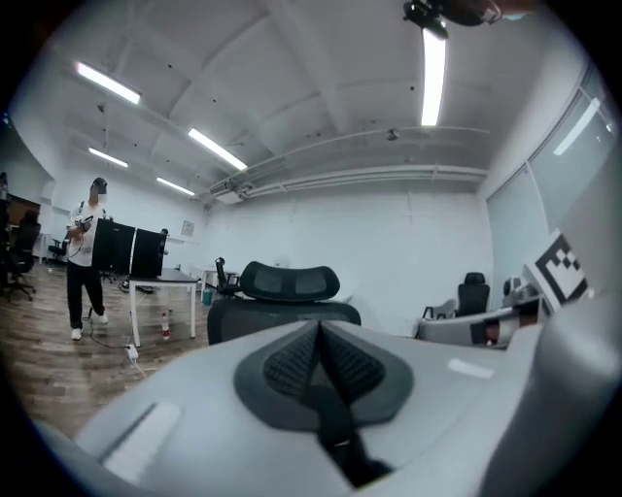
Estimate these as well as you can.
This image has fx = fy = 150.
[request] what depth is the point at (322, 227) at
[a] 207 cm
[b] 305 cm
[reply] b
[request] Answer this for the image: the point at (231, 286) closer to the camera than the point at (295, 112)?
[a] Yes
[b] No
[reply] b
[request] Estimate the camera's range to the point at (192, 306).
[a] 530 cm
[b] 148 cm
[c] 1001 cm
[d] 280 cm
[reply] b
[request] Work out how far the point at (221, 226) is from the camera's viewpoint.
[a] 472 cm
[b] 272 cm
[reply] a
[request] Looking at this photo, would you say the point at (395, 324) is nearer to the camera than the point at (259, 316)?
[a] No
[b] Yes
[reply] a
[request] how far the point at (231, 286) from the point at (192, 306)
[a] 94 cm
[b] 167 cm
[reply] b
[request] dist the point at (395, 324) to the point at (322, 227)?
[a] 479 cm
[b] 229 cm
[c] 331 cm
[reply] b
